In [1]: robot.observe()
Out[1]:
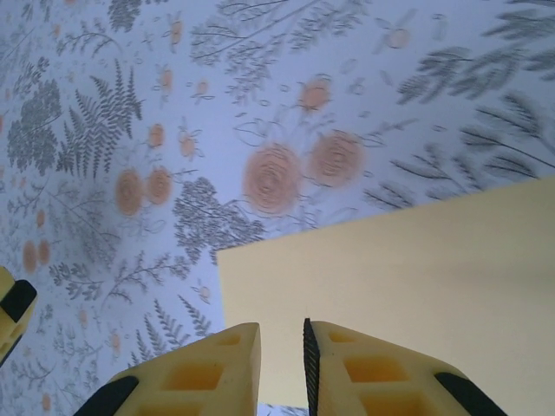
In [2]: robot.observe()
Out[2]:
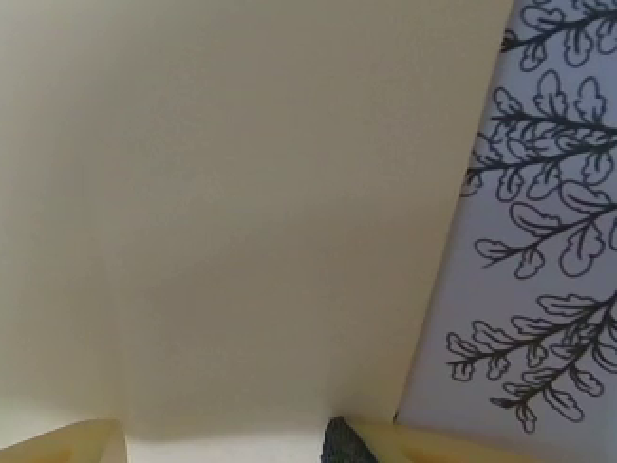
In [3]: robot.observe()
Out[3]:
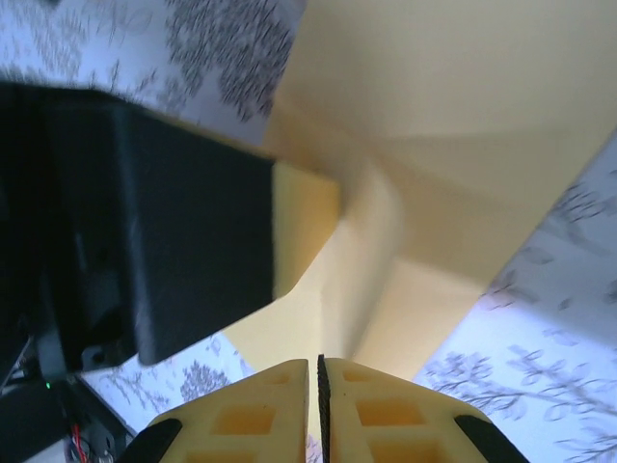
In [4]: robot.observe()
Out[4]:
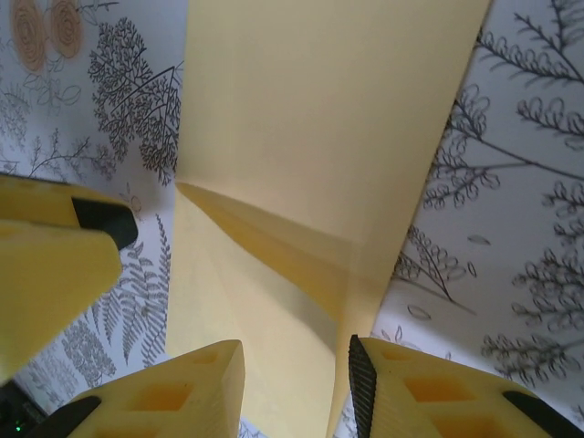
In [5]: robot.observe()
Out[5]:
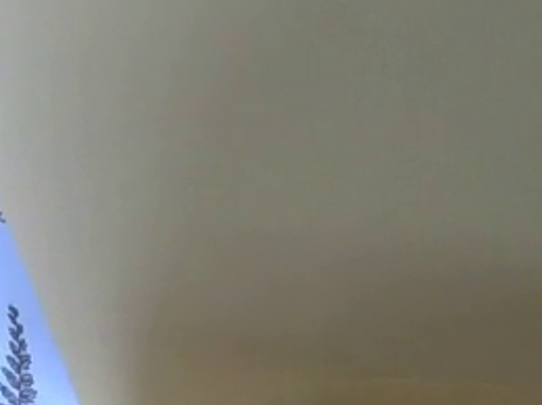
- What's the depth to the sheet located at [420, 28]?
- about 2.5in
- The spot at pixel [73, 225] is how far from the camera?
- about 3.6in
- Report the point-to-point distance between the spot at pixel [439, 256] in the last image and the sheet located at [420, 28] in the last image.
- about 0.7in
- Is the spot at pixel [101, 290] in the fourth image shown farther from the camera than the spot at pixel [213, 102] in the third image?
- no
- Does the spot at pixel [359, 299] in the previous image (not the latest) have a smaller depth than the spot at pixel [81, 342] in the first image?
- yes
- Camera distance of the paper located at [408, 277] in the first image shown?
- about 6.2in
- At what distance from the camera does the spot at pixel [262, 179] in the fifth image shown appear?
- about 3.0in
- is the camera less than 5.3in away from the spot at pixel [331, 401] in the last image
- yes
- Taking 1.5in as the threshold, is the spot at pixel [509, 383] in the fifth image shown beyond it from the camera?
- yes
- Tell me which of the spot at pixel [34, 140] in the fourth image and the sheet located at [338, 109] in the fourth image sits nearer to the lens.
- the sheet located at [338, 109] in the fourth image
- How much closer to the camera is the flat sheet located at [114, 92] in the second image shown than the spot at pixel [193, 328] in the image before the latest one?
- 3.3in
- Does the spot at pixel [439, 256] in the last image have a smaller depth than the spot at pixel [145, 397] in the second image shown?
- yes
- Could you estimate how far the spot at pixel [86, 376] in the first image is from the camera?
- about 12.6in
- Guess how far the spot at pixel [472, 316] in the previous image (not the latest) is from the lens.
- about 3.7in
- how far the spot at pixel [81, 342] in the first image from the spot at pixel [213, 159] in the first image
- about 9.6in
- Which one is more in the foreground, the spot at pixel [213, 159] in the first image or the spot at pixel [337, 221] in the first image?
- the spot at pixel [337, 221] in the first image
